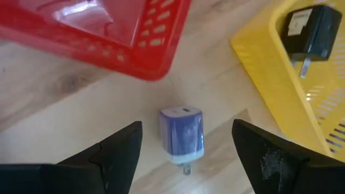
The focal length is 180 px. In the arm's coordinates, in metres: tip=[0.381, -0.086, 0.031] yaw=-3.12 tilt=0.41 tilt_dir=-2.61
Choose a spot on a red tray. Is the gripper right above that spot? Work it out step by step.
Red tray: at (108, 32)
Going straight down, the gripper lands at: (180, 122)
Gap right in the picture ≈ -0.045 m
Gap up in the picture ≈ 0.062 m
Picture right, in the arm's axes = (cos(yaw), sin(yaw)) = (cos(-3.12), sin(-3.12)) = (-1.000, -0.022)
Picture up, in the arm's axes = (-sin(yaw), cos(yaw)) = (0.022, -1.000)
Move = gap right × picture right + gap up × picture up = -0.045 × (-1.000, -0.022) + 0.062 × (0.022, -1.000) = (0.046, -0.061) m
Target = tip + move = (0.381, -0.086) + (0.046, -0.061) = (0.427, -0.147) m
Length of the move = √(0.046² + (-0.061)²) = 0.076 m
Lined up (within 0.02 m)? 0.076 ≥ 0.02, so no
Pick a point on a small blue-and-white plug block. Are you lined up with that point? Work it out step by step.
Small blue-and-white plug block: at (182, 134)
Going straight down, the gripper lands at: (180, 122)
Gap right in the picture ≈ 0.002 m
Gap up in the picture ≈ -0.009 m
Picture right, in the arm's axes = (cos(yaw), sin(yaw)) = (cos(-3.12), sin(-3.12)) = (-1.000, -0.022)
Picture up, in the arm's axes = (-sin(yaw), cos(yaw)) = (0.022, -1.000)
Move = gap right × picture right + gap up × picture up = 0.002 × (-1.000, -0.022) + (-0.009) × (0.022, -1.000) = (-0.002, 0.009) m
Target = tip + move = (0.381, -0.086) + (-0.002, 0.009) = (0.379, -0.077) m
Length of the move = √((-0.002)² + 0.009²) = 0.009 m
Lined up (within 0.02 m)? 0.009 < 0.02, so yes
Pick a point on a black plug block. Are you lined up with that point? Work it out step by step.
Black plug block: at (312, 32)
Going straight down, the gripper lands at: (180, 122)
Gap right in the picture ≈ 0.109 m
Gap up in the picture ≈ 0.067 m
Picture right, in the arm's axes = (cos(yaw), sin(yaw)) = (cos(-3.12), sin(-3.12)) = (-1.000, -0.022)
Picture up, in the arm's axes = (-sin(yaw), cos(yaw)) = (0.022, -1.000)
Move = gap right × picture right + gap up × picture up = 0.109 × (-1.000, -0.022) + 0.067 × (0.022, -1.000) = (-0.108, -0.069) m
Target = tip + move = (0.381, -0.086) + (-0.108, -0.069) = (0.273, -0.155) m
Length of the move = √((-0.108)² + (-0.069)²) = 0.128 m
Lined up (within 0.02 m)? 0.128 ≥ 0.02, so no
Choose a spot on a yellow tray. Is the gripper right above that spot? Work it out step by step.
Yellow tray: at (280, 81)
Going straight down, the gripper lands at: (180, 122)
Gap right in the picture ≈ 0.070 m
Gap up in the picture ≈ 0.029 m
Picture right, in the arm's axes = (cos(yaw), sin(yaw)) = (cos(-3.12), sin(-3.12)) = (-1.000, -0.022)
Picture up, in the arm's axes = (-sin(yaw), cos(yaw)) = (0.022, -1.000)
Move = gap right × picture right + gap up × picture up = 0.070 × (-1.000, -0.022) + 0.029 × (0.022, -1.000) = (-0.069, -0.031) m
Target = tip + move = (0.381, -0.086) + (-0.069, -0.031) = (0.312, -0.117) m
Length of the move = √((-0.069)² + (-0.031)²) = 0.076 m
Lined up (within 0.02 m)? 0.076 ≥ 0.02, so no
